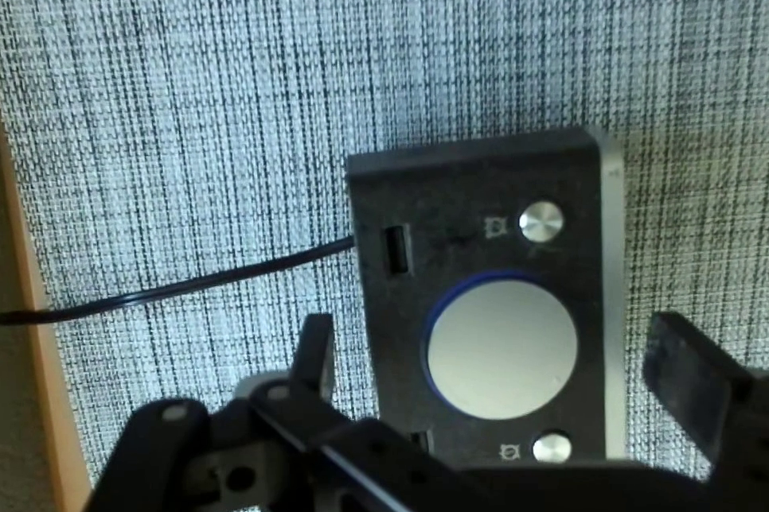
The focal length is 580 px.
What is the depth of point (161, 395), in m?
0.221
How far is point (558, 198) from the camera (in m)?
0.139
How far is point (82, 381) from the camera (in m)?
0.218
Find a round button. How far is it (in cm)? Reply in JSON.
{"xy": [504, 332], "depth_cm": 14.3}
